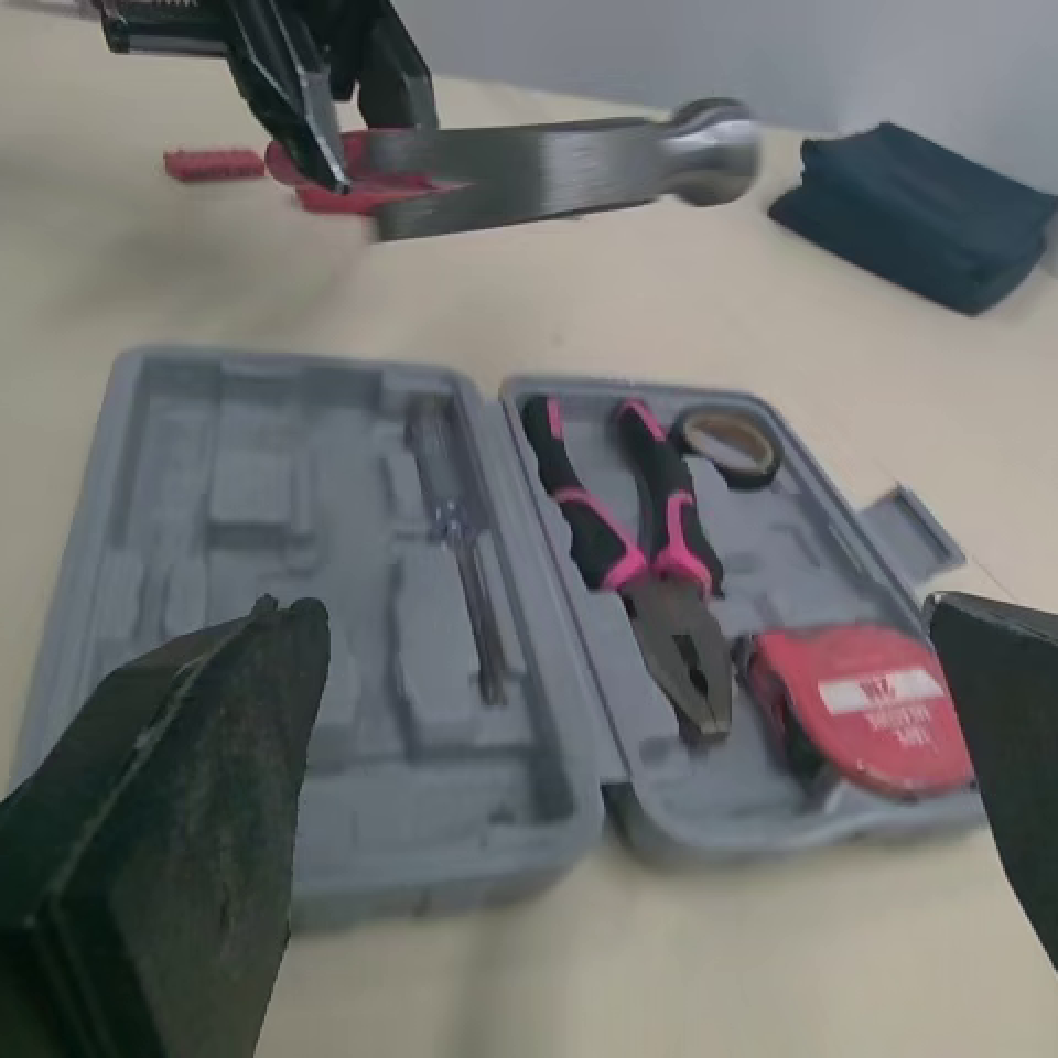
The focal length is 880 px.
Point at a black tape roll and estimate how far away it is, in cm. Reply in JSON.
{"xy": [728, 435], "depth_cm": 35.3}
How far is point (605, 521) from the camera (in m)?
0.278
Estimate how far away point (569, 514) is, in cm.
27.8
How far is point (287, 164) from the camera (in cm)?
25.7
